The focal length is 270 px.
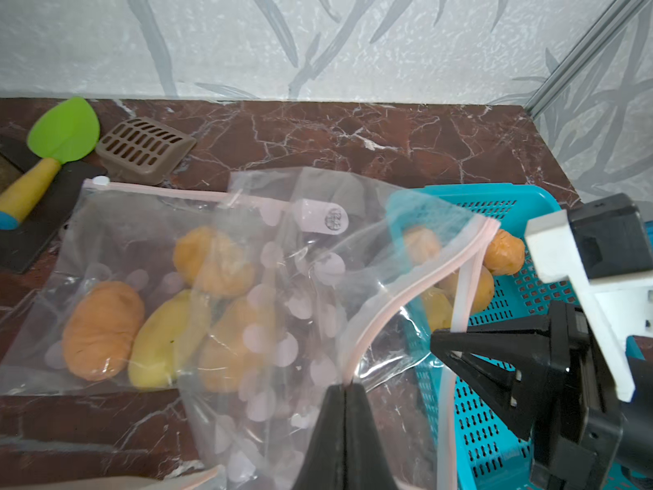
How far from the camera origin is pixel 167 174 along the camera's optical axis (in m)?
0.398

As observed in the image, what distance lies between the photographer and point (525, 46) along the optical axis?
0.533m

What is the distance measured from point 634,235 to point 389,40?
1.615 feet

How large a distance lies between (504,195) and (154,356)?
0.436 m

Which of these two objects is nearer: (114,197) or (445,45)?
(114,197)

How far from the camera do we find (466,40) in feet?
1.638

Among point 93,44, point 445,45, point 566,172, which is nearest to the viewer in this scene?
point 93,44

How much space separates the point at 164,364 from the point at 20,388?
12.2cm

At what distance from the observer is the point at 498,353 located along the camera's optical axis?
17.2cm

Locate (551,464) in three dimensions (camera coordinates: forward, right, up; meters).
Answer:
(0.138, 0.120, -0.110)

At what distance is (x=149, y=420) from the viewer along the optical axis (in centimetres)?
28.4

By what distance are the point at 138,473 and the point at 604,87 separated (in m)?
0.949

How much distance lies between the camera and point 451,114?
570 mm

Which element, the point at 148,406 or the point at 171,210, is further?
the point at 171,210

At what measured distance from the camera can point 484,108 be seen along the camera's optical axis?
0.601 m

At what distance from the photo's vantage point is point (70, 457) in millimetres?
266

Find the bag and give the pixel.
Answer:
(315, 271)

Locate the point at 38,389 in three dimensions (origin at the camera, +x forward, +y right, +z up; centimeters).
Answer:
(25.7, -24.9, -11.7)
